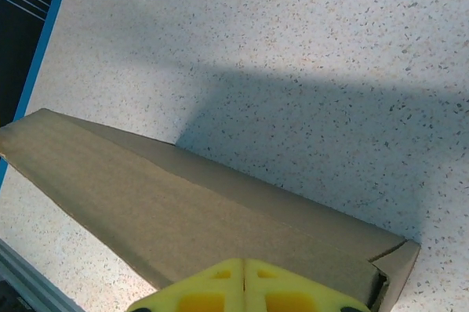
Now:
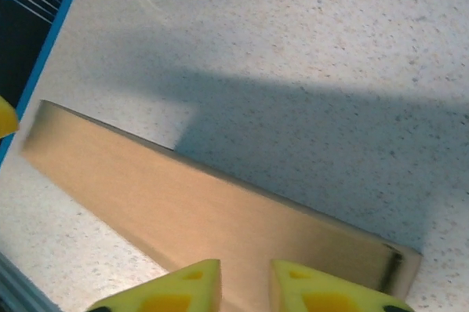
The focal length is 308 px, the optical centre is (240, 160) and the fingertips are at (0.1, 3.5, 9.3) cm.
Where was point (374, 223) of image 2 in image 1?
[370, 214]
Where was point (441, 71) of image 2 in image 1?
[434, 59]
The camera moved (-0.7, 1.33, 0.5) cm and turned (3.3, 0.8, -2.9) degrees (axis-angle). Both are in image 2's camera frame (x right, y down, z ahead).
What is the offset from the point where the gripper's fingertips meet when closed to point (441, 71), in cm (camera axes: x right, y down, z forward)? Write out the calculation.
In image 1: (434, 59)
Lens distortion: small
With the camera's turn undone = (434, 59) rotated by (-3.3, -0.8, 2.9) degrees = (429, 89)
Shift in y = 89 - 71 = 18 px
Pixels from centre = 89 - 160 = -71 px
Depth = (focal length × move down - pixels from centre × move ahead) / shift = (308 × 1.33 - (-71) × 0.5) / 18 = (409.64 - (-35.5)) / 18 = 445.14 / 18 = 24.7 cm
Right of the camera ≈ 16.3 cm
Down from the camera ≈ -7.3 cm
From the fingertips = (right, down, depth) - fingertips = (16.3, -7.3, 24.7) - (0.1, 3.5, 9.3) = (16.2, -10.8, 15.4) cm
Between the fingers? no
